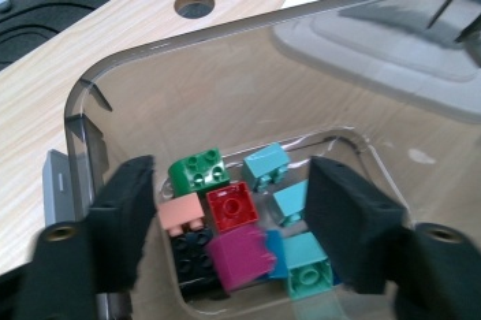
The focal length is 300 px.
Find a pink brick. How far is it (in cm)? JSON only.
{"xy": [181, 211], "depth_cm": 22.0}
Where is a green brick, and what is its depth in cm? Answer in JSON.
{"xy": [201, 167], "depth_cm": 24.3}
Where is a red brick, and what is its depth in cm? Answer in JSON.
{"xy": [230, 205], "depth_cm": 22.7}
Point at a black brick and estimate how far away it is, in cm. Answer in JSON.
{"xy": [194, 255], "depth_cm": 21.8}
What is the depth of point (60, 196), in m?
0.151
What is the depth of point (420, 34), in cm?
18.9
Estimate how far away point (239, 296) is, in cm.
22.4
